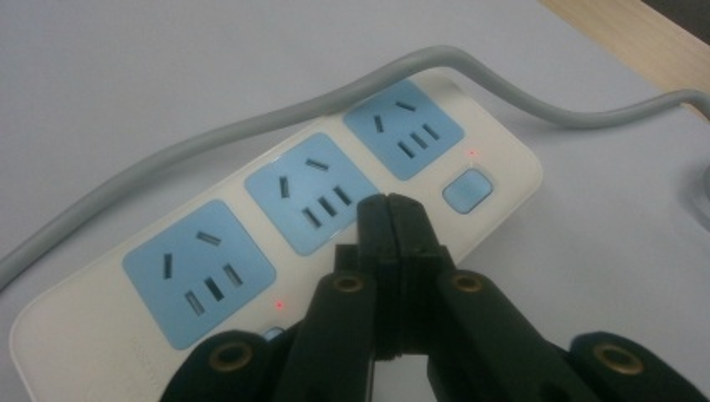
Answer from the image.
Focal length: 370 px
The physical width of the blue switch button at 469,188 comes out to 1 centimetre.
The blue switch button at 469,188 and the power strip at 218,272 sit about 9 centimetres from each other.
